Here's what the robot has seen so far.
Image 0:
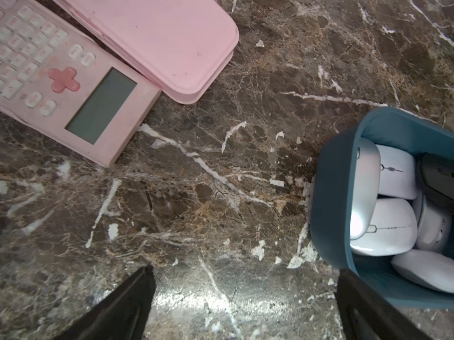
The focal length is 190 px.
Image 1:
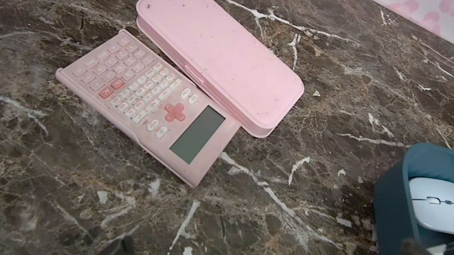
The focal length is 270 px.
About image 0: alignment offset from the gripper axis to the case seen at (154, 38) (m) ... left 0.074 / up 0.108
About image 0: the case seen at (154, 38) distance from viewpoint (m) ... 0.157
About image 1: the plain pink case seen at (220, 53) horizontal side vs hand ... left
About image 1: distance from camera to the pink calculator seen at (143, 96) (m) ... 0.264
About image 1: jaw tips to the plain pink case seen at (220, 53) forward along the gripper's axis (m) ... 0.232
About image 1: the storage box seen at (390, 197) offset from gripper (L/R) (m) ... right 0.125
